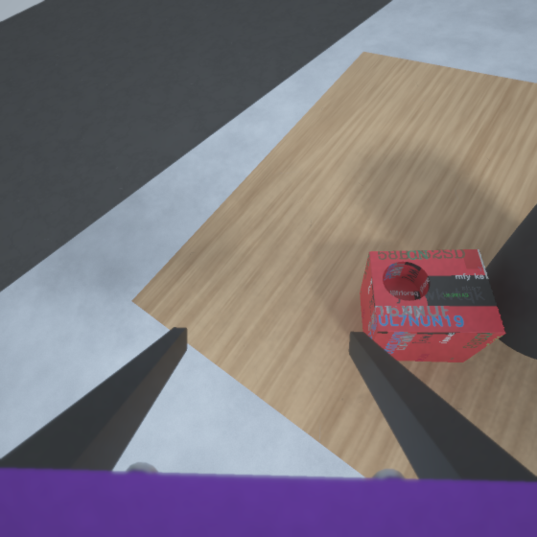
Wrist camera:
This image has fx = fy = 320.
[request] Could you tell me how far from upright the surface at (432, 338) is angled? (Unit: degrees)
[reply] 0 degrees.
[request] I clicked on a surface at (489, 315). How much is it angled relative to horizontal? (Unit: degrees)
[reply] 0 degrees.
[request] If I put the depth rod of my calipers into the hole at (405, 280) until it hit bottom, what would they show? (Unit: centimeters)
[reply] 2.3 cm.
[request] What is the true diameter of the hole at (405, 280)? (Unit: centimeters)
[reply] 3.0 cm.
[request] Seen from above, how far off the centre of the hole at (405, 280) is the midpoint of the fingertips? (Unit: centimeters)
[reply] 10.2 cm.
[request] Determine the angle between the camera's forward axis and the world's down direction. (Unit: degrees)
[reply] 32 degrees.
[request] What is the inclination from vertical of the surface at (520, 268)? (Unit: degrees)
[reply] 1 degree.
